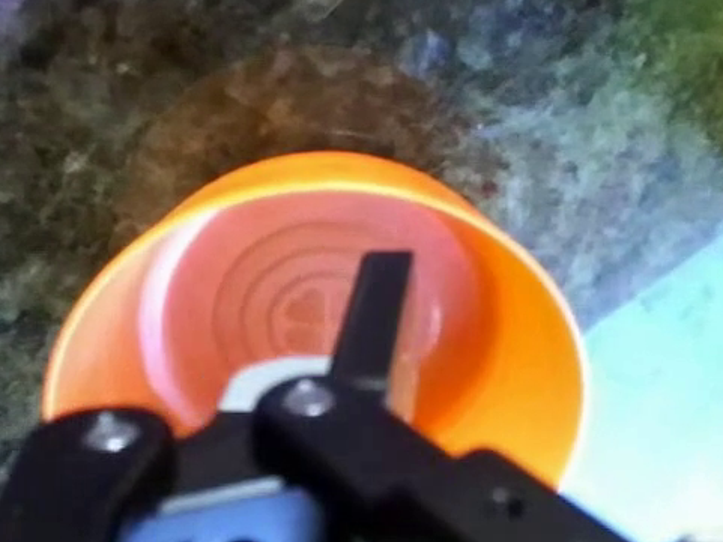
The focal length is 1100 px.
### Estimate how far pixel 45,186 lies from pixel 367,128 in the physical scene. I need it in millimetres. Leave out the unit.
78

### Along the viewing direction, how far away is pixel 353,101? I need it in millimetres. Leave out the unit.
268

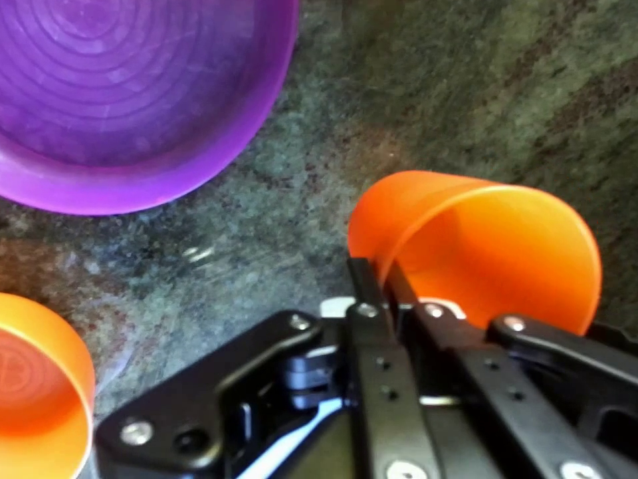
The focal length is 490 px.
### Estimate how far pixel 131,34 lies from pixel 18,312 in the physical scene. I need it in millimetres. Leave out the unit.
141

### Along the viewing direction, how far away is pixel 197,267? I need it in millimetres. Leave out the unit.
259

